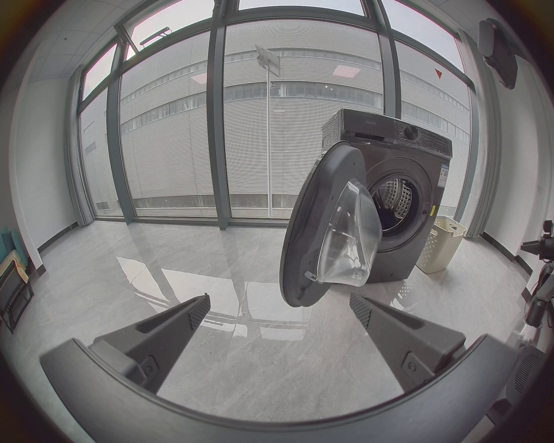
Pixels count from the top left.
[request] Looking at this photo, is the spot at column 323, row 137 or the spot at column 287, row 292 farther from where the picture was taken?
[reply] The spot at column 323, row 137
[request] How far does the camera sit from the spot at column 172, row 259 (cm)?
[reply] Approximately 95.5 centimetres
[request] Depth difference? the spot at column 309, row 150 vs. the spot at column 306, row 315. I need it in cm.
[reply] Approximately 55.7 centimetres
